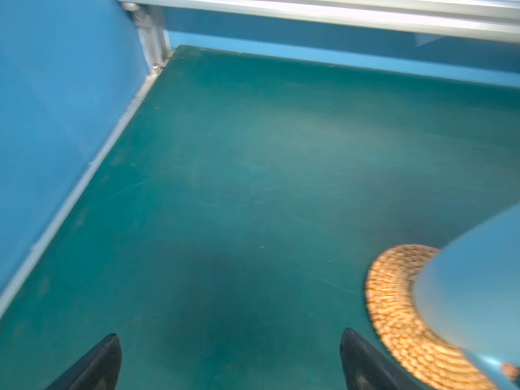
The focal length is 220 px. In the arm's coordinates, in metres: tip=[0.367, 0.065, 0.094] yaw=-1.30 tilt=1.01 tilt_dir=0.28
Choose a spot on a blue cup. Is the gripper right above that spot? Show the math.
Blue cup: at (488, 287)
Spot straight below the gripper: (231, 333)
Offset right in the image ≈ 0.132 m
Offset up in the image ≈ 0.017 m
Image right, in the arm's axes = (cos(yaw), sin(yaw)) = (cos(-1.30), sin(-1.30)) = (0.267, -0.964)
Image up, in the arm's axes = (-sin(yaw), cos(yaw)) = (0.964, 0.267)
Move = offset right * image right + offset up * image up = 0.132 * (0.267, -0.964) + 0.017 * (0.964, 0.267) = (0.052, -0.123) m
Target = tip + move = (0.367, 0.065) + (0.052, -0.123) = (0.419, -0.058) m
Distance to move = sqrt(0.052^2 + (-0.123)^2) = 0.134 m
Lined up (within 0.02 m)? 0.134 >= 0.02, so no
